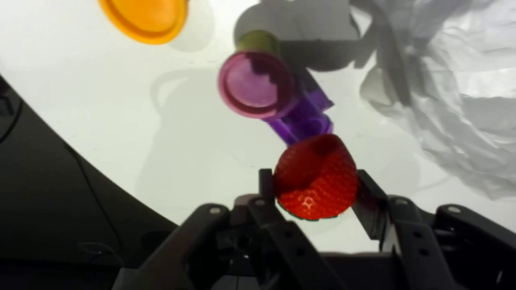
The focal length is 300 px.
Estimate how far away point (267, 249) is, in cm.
9.8
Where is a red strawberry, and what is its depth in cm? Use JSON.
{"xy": [316, 177], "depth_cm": 13.6}
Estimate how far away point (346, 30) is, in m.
0.22
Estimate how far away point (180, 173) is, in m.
0.35
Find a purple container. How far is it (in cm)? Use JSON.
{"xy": [305, 123], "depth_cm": 23.7}
